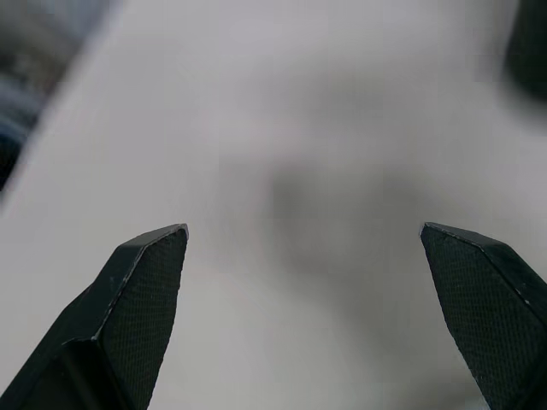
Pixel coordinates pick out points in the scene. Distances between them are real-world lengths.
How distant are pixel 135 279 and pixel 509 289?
0.073 metres

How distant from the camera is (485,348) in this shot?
0.071 meters

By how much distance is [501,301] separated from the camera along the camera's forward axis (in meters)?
0.067

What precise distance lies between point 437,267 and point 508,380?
34 millimetres

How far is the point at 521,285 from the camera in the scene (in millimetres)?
64

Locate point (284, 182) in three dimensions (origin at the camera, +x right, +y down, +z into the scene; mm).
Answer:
(5, -13, 177)

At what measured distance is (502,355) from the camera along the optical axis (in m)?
0.066

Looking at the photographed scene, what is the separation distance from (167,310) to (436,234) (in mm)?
75

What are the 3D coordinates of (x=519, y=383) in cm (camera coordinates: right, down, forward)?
(4.5, 3.3, 6.2)

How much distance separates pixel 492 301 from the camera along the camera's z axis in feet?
0.226

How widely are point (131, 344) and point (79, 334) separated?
0.011 m

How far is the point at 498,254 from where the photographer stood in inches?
2.82

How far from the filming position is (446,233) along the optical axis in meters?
0.089

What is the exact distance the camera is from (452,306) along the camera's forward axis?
8.5cm

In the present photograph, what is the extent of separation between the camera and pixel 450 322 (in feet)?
0.279

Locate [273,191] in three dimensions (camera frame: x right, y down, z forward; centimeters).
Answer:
(-0.1, -0.8, 17.6)
